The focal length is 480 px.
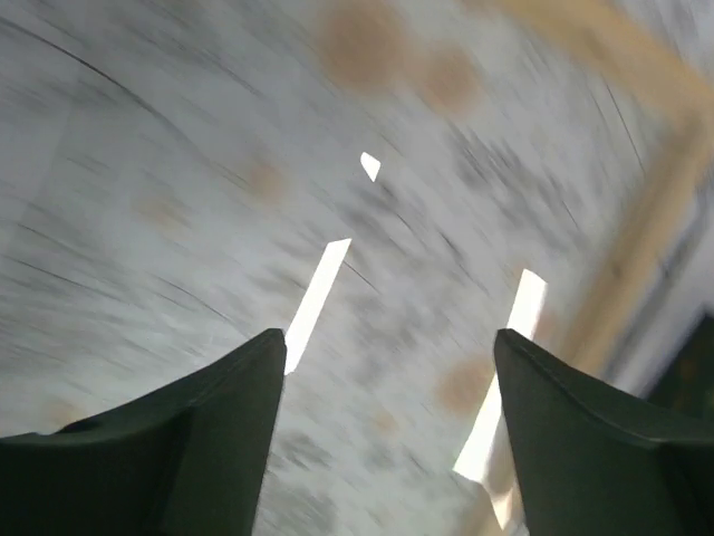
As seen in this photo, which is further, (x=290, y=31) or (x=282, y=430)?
(x=282, y=430)

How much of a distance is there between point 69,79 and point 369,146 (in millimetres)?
110

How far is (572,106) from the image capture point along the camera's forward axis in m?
0.223

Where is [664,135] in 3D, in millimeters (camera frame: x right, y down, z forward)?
(164, -71, 242)

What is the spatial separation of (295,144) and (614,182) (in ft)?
0.550

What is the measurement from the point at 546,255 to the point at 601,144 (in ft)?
0.205

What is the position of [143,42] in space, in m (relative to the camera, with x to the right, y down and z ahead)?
(-0.074, -0.079, 0.174)

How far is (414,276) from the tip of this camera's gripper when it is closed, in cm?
8.7

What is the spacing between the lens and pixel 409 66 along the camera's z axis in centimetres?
19.9

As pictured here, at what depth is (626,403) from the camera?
0.082 metres

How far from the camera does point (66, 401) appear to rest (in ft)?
0.691

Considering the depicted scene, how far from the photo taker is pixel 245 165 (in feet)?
0.645

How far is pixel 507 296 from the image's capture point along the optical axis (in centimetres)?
25.0

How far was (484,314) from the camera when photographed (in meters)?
0.250

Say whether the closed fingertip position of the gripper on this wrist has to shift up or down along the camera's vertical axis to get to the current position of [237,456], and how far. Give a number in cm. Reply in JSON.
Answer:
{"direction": "down", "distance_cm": 2.0}

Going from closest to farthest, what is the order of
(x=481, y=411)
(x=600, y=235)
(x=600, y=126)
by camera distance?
1. (x=600, y=126)
2. (x=600, y=235)
3. (x=481, y=411)

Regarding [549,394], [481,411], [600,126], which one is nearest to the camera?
[549,394]

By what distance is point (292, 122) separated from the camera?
0.195 meters

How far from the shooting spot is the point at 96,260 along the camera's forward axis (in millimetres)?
195

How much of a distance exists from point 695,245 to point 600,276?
0.071 meters

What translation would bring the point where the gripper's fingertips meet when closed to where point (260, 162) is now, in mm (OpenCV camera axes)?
(-50, -63, 49)

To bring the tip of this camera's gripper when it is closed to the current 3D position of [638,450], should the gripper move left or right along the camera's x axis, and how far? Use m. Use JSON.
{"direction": "right", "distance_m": 0.025}

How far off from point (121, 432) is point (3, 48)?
157 mm

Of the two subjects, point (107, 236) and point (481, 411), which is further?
point (481, 411)

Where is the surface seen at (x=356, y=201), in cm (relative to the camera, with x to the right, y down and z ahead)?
(0.0, -2.9, 21.2)

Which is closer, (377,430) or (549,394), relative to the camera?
(549,394)

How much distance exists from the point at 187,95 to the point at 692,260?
291mm
